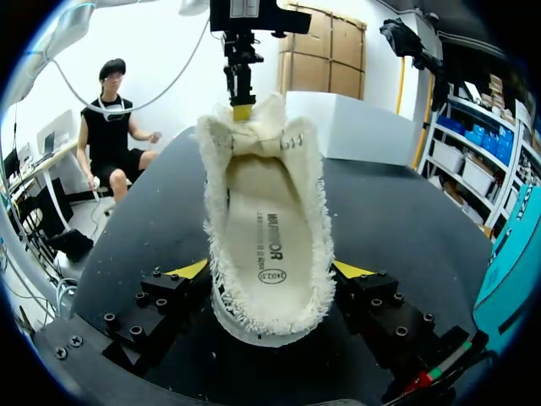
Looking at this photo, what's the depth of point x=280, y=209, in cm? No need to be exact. 16 cm
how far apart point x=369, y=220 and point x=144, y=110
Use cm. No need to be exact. 181 cm
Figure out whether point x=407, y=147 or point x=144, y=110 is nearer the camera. Point x=407, y=147
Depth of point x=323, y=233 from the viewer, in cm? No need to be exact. 10 cm
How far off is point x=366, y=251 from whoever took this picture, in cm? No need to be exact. 15 cm
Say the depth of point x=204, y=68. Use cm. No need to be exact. 111 cm
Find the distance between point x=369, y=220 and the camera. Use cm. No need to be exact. 20 cm
